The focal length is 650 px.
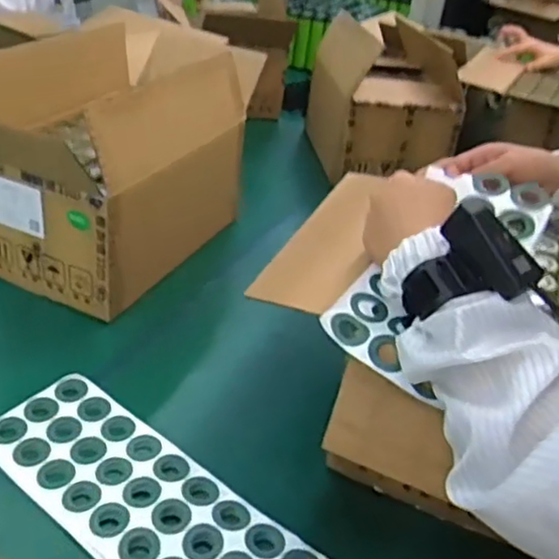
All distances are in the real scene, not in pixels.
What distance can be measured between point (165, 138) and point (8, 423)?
33.3 cm

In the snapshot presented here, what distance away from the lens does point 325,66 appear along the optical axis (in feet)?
3.615

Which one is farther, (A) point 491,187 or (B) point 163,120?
(B) point 163,120

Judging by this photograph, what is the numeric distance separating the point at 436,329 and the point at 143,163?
372 millimetres

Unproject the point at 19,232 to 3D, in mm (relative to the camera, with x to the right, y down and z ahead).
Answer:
(-290, -52, 711)

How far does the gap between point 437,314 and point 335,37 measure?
2.504 ft

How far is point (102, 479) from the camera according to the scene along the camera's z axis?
558 mm

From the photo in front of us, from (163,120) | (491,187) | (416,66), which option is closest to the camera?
(491,187)

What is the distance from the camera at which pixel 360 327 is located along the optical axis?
51.2 cm

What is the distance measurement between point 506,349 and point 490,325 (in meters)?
0.026

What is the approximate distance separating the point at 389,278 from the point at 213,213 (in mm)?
411

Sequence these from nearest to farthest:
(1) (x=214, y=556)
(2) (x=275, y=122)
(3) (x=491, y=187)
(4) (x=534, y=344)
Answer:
(4) (x=534, y=344) → (1) (x=214, y=556) → (3) (x=491, y=187) → (2) (x=275, y=122)

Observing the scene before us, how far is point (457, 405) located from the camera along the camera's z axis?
16.66 inches

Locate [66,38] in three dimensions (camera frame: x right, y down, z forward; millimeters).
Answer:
(-282, -319, 825)

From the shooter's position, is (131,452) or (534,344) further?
(131,452)

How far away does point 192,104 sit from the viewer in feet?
2.433

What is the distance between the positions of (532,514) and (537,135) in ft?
2.715

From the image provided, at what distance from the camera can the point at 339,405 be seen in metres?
0.509

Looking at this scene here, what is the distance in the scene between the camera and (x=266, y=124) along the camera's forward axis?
1.327m

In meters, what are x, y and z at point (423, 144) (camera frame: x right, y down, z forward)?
(0.227, -0.214, 1.024)

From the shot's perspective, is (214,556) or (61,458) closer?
(214,556)

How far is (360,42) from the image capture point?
3.230 feet

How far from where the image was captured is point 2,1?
4.370 feet
